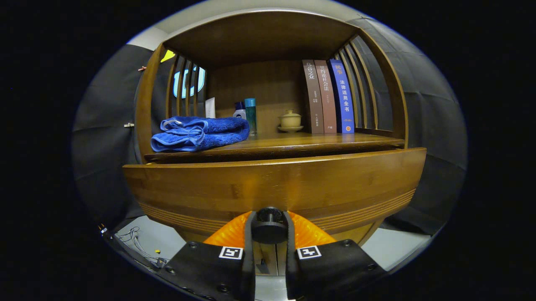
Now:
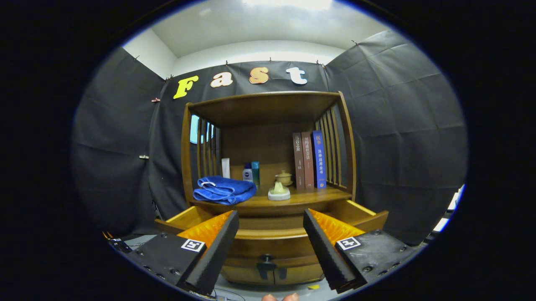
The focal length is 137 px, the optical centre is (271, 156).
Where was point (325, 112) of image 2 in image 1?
[342, 45]
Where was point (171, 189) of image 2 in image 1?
hidden
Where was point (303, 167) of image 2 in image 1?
[321, 101]
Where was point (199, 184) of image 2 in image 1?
[161, 127]
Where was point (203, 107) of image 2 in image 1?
[179, 38]
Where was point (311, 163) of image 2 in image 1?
[331, 96]
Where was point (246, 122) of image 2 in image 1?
[239, 56]
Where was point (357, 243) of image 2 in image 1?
on the gripper
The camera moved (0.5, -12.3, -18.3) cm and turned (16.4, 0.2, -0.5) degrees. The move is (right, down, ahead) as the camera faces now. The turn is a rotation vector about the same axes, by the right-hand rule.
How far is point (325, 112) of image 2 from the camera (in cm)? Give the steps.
Match in image 1: (342, 45)
Lens distortion: too large to triangulate
Depth by eye ~ 55.5 cm
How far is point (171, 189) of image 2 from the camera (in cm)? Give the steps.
Match in image 1: hidden, so can't triangulate
Depth by eye ~ 103.0 cm
